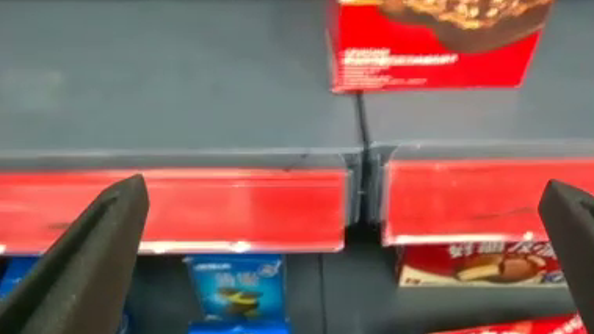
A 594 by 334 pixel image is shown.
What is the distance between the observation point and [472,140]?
240 mm

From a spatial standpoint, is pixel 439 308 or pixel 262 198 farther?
pixel 439 308

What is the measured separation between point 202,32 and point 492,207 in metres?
0.19

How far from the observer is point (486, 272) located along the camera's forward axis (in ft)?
2.02

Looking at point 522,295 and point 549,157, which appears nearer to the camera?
point 549,157

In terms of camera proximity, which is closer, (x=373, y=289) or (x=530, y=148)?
(x=530, y=148)

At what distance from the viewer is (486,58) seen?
25.5cm

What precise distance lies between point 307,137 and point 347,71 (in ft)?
0.14

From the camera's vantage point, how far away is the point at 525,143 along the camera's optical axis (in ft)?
0.79

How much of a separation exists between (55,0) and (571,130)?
316mm

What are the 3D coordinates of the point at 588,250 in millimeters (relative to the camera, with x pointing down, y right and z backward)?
(17, 59, -101)

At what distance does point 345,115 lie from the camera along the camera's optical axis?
0.845 ft

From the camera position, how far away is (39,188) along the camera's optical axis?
23.9cm

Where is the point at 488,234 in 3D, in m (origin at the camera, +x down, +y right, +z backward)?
(0.033, 0.093, -0.245)

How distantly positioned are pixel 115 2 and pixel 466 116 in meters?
0.23

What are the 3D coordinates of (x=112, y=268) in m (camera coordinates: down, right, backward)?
(0.020, -0.036, -0.099)

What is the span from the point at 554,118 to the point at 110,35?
0.824 ft

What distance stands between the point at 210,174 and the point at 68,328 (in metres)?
0.16

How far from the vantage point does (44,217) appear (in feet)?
0.80

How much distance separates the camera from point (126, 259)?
0.349ft

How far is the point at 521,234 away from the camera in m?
0.25
